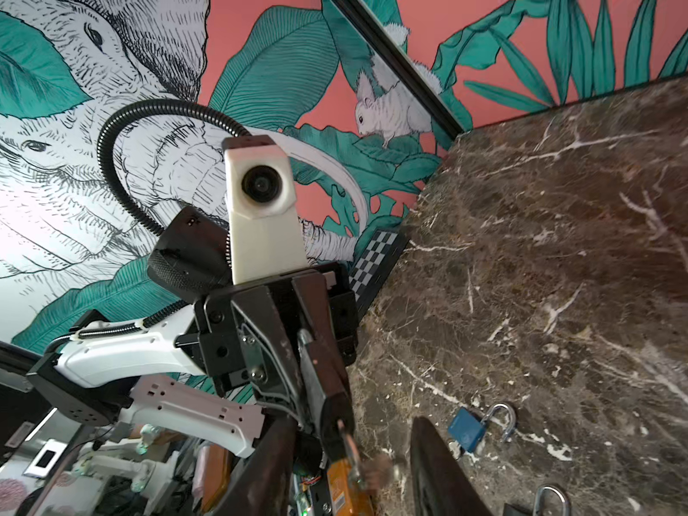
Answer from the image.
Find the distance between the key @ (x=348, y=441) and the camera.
9.6 cm

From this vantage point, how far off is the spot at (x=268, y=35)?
66.1 cm

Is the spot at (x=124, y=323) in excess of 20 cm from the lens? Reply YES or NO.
YES

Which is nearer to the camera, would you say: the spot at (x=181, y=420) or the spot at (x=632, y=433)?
The spot at (x=632, y=433)

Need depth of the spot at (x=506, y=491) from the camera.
28.9 cm

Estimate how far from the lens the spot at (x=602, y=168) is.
39.7 cm

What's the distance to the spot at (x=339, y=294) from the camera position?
20.7 cm

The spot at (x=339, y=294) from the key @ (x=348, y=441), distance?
11.6 cm

